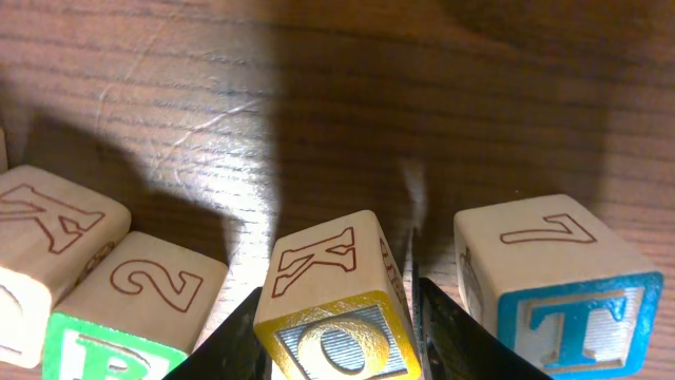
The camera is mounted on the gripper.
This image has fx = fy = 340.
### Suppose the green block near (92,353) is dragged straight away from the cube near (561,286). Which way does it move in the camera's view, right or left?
Left.

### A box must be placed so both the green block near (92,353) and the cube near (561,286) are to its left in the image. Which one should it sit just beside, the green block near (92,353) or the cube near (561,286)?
The cube.

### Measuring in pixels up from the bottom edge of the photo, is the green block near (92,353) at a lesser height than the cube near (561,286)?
Yes.

